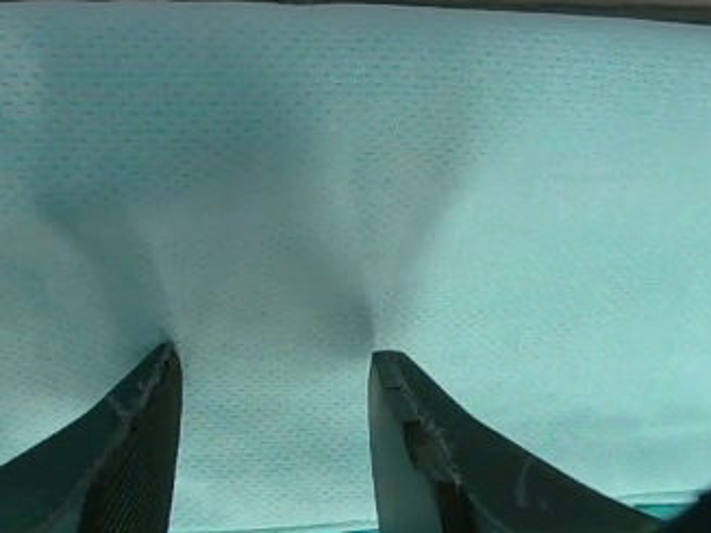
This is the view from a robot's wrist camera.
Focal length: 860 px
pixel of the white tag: White tag not visible
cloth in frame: Yes
